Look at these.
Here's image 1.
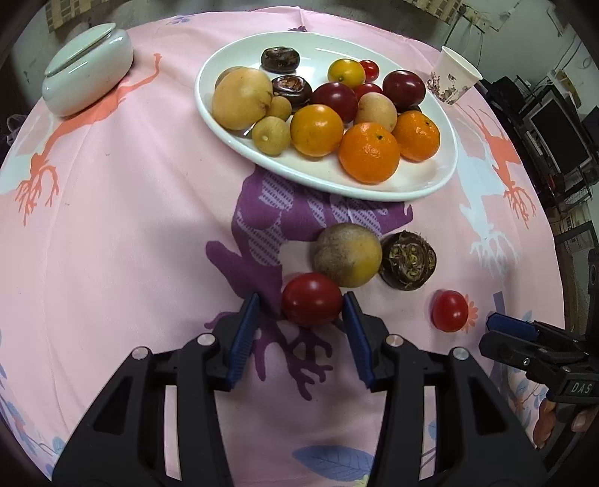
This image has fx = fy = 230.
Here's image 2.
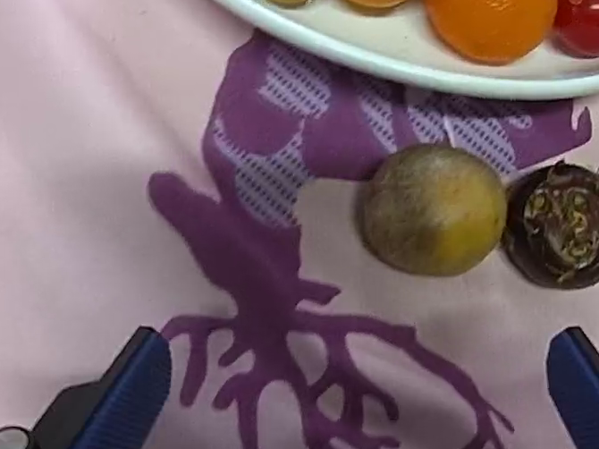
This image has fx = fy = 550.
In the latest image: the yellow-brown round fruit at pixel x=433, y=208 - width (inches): 1.7
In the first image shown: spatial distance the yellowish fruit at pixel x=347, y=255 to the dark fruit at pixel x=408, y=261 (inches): 1.9
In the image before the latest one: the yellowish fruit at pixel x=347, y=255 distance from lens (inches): 4.8
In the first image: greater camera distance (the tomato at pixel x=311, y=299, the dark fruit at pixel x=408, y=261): dark fruit
